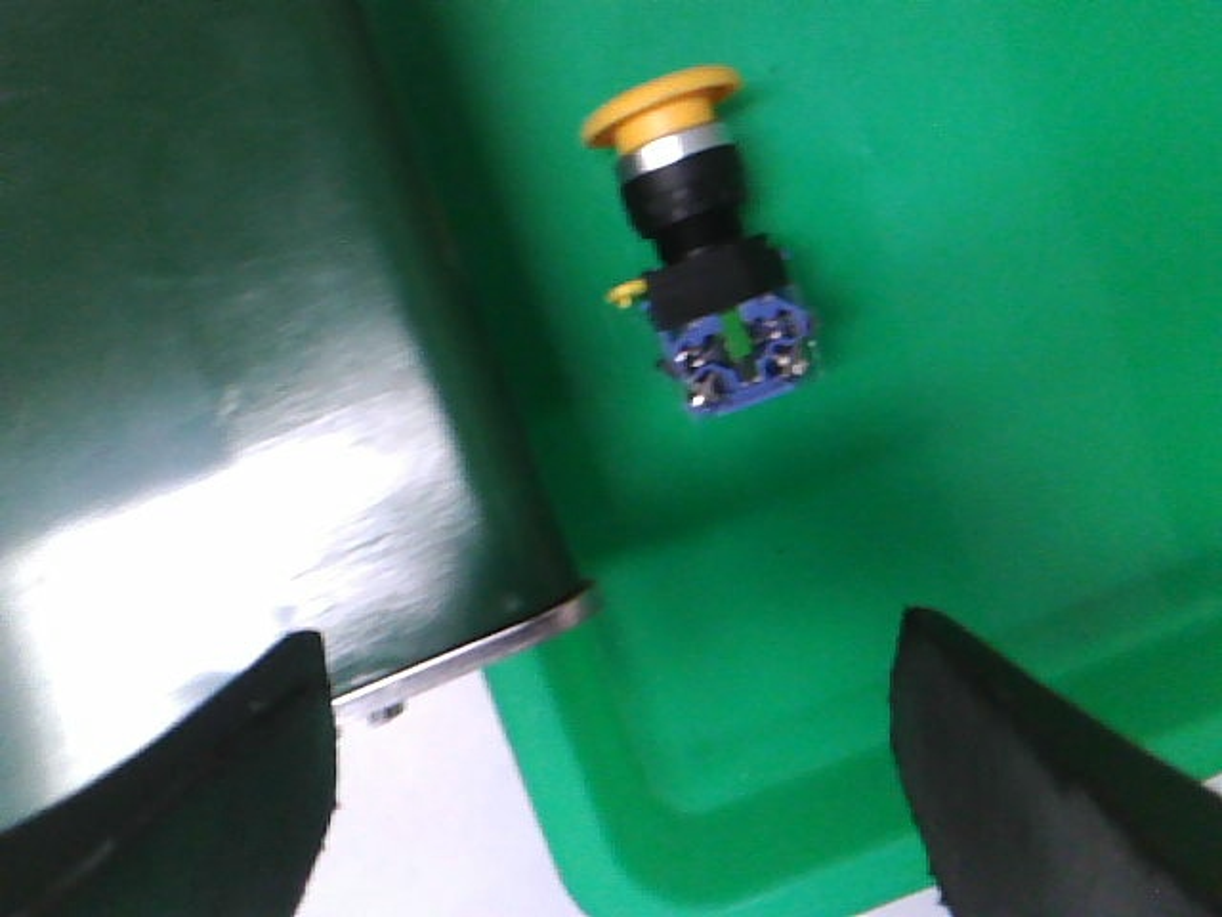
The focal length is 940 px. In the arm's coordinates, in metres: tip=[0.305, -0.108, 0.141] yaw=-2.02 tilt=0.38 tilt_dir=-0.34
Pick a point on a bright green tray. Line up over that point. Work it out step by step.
Bright green tray: at (986, 176)
Where the gripper would land: (646, 566)
Offset right in the picture ≈ 0.090 m
Offset up in the picture ≈ 0.099 m
Picture right, in the arm's axes = (cos(yaw), sin(yaw)) = (cos(-2.02), sin(-2.02)) = (-0.434, -0.901)
Picture up, in the arm's axes = (-sin(yaw), cos(yaw)) = (0.901, -0.434)
Move = offset right · picture right + offset up · picture up = 0.090 · (-0.434, -0.901) + 0.099 · (0.901, -0.434) = (0.050, -0.124) m
New position = tip + move = (0.305, -0.108) + (0.050, -0.124) = (0.355, -0.232) m
Distance to move = √(0.050² + (-0.124)²) = 0.134 m
Lined up before moving (within 0.02 m)? 0.134 ≥ 0.02, so no
